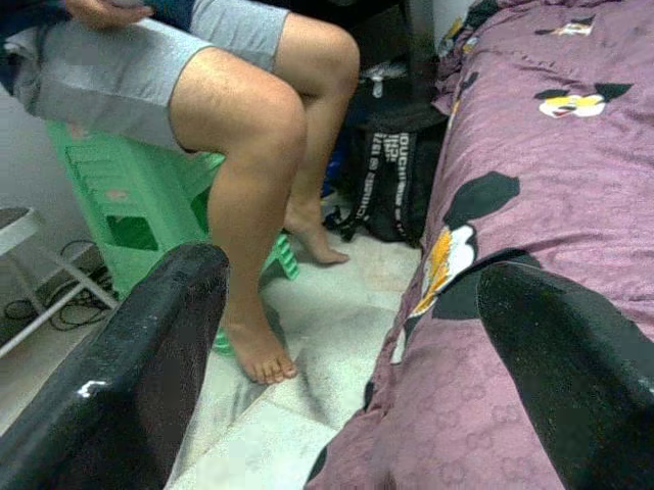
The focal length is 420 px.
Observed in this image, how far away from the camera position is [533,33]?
0.973m

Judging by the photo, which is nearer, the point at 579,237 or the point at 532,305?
the point at 532,305

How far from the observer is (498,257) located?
1.205ft

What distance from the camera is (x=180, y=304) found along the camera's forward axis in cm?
7.1

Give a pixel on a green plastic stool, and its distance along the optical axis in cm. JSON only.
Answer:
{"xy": [132, 195], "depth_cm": 76.5}

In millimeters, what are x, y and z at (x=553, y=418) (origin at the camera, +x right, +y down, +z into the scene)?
(42, 33, 76)

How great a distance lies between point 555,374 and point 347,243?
42.61 inches

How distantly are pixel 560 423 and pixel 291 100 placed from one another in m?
0.561

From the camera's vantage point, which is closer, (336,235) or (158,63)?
(158,63)

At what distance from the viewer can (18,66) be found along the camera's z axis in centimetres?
57.3

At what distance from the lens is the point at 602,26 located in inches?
35.09

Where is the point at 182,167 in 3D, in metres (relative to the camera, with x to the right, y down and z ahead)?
(-0.274, -0.142, 0.771)

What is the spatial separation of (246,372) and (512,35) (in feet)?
3.268

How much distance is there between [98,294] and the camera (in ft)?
3.326

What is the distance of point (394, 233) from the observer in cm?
109.5

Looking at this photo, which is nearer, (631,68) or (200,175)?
(631,68)

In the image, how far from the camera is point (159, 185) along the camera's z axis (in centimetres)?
73.3

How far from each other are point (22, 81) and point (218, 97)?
286 millimetres
